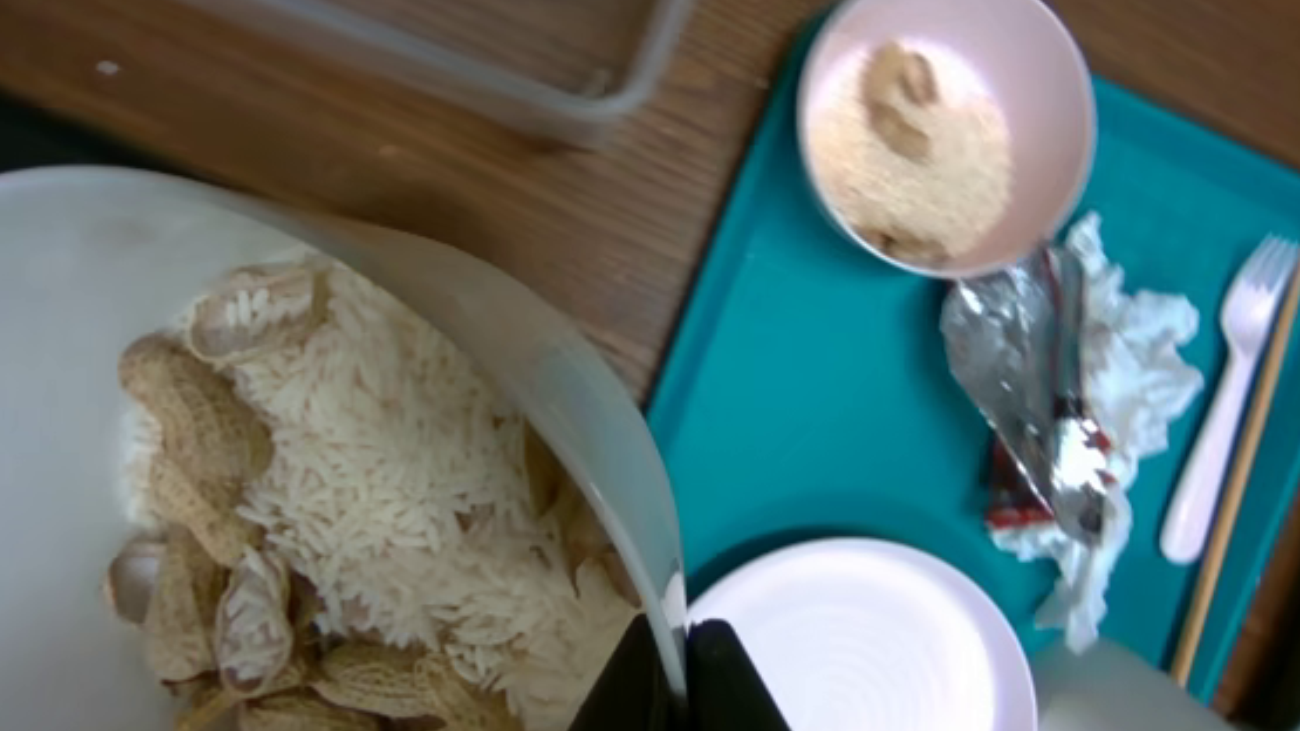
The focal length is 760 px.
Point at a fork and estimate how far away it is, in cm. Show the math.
Location: (1254, 296)
Edges: (1170, 558), (1275, 238)
Apparent size = sqrt((1275 - 1170)**2 + (558 - 238)**2) = 337 px
Physical size ~ 16.2 cm
Distance from the camera = focal length * physical size / apparent size = 760 * 16.2 / 337 = 36.5 cm
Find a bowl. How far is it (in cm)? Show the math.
Location: (947, 8)
Edges: (797, 120), (1095, 120)
Apparent size = 1095 - 797 = 298 px
Physical size ~ 11.7 cm
Distance from the camera = focal length * physical size / apparent size = 760 * 11.7 / 298 = 29.8 cm
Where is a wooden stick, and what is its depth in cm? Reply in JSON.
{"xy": [1249, 441], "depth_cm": 36.3}
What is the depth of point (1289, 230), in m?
0.365
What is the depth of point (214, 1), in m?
0.301
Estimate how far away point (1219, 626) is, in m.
0.365
